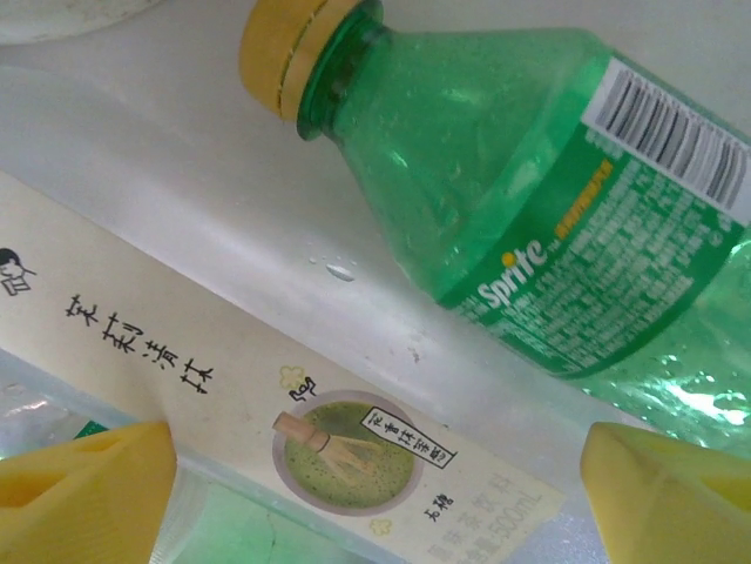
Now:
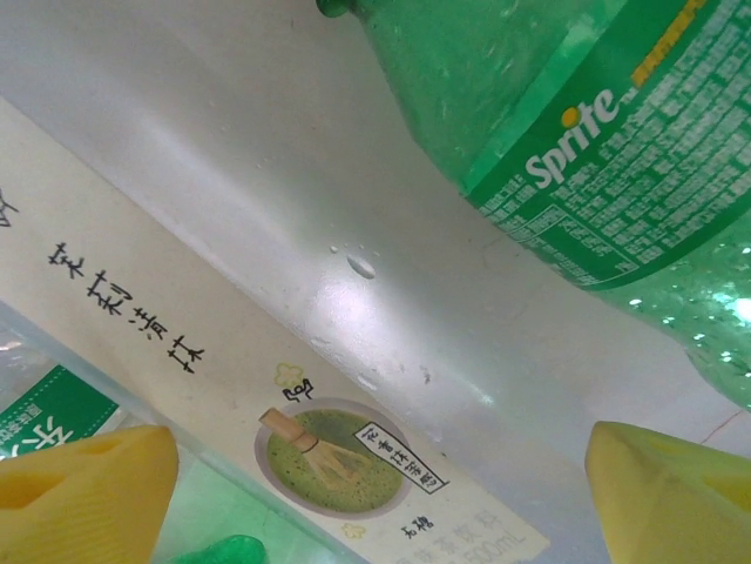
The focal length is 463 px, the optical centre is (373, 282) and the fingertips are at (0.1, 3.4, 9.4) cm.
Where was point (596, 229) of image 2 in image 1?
[542, 339]
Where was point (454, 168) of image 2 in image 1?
[422, 282]
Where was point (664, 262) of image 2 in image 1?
[601, 367]
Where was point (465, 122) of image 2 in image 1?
[426, 251]
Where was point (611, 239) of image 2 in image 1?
[555, 347]
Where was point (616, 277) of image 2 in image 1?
[566, 373]
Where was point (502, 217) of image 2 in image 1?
[466, 321]
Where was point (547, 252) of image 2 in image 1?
[508, 348]
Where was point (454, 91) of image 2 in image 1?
[416, 227]
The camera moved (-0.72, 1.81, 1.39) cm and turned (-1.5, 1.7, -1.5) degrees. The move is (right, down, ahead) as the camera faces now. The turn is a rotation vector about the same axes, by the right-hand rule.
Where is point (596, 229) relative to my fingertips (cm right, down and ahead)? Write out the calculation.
Same point in image 1: (542, 339)
Lens distortion: small
Without the rotation = (542, 339) rotated by (1.5, -1.7, 1.5) degrees = (525, 330)
Shift in y = 330 - 229 = 101 px
Pixels from centre = 330 - 282 = 48 px
Depth = (focal length * move down - pixels from centre * move ahead) / shift = (463 * 1.81 - 48 * 1.39) / 101 = (838.03 - 66.72) / 101 = 771.31 / 101 = 7.6 cm
Right of the camera = (x - centre x) * depth / focal length = (596 - 373) * 7.6 / 463 = 3.7 cm
Down from the camera = (y - centre y) * depth / focal length = (229 - 282) * 7.6 / 463 = -0.9 cm
From the fingertips = (right, down, depth) - fingertips = (3.7, -0.9, 7.6) - (0.1, 3.4, 9.4) = (3.6, -4.3, -1.8) cm
Between the fingers? no
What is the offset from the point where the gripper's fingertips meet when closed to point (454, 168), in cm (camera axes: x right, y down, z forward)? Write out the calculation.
Same point in image 1: (422, 282)
Lens distortion: small
Without the rotation = (422, 282) rotated by (1.5, -1.7, 1.5) degrees = (408, 271)
Shift in y = 271 - 168 = 103 px
Pixels from centre = 271 - 282 = -11 px
Depth = (focal length * move down - pixels from centre * move ahead) / shift = (463 * 1.81 - (-11) * 1.39) / 103 = (838.03 - (-15.29)) / 103 = 853.32 / 103 = 8.3 cm
Right of the camera = (x - centre x) * depth / focal length = (454 - 373) * 8.3 / 463 = 1.5 cm
Down from the camera = (y - centre y) * depth / focal length = (168 - 282) * 8.3 / 463 = -2.0 cm
From the fingertips = (right, down, depth) - fingertips = (1.5, -2.0, 8.3) - (0.1, 3.4, 9.4) = (1.4, -5.4, -1.1) cm
Between the fingers? no
